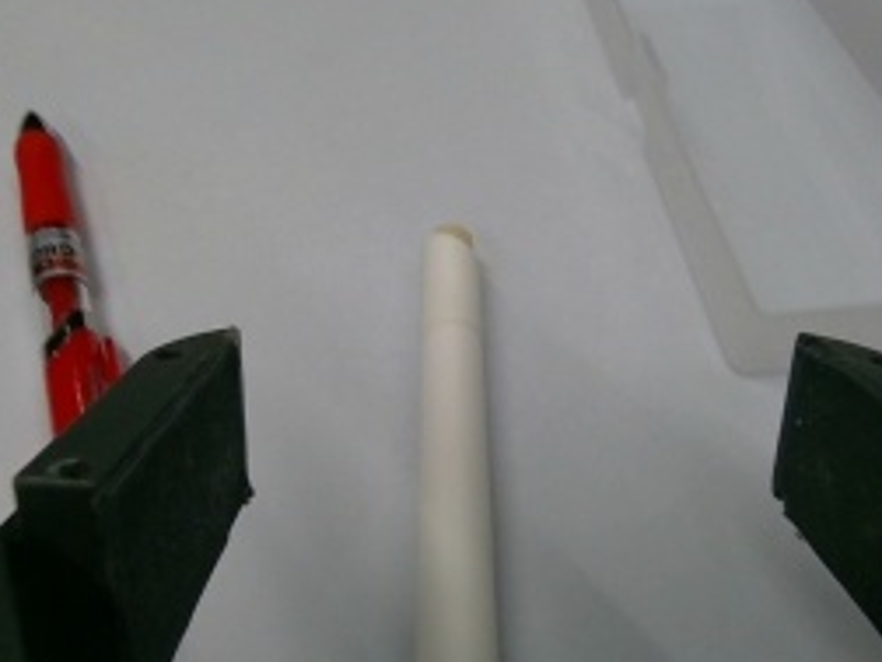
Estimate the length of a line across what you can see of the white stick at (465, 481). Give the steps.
Physical span ~ 1.2 cm
Edge pixels: (421, 481), (491, 481)
Span in the image = 491 - 421 = 70 px
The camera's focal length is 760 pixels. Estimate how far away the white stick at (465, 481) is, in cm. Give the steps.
Distance = focal length * physical span / span in the image = 760 * 1.2 / 70 = 13.0 cm
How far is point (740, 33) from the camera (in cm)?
22.6
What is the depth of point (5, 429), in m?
0.15
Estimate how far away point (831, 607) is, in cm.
12.4
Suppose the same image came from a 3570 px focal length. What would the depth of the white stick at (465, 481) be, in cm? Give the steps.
Distance = focal length * physical span / span in the image = 3570 * 1.2 / 70 = 61.2 cm
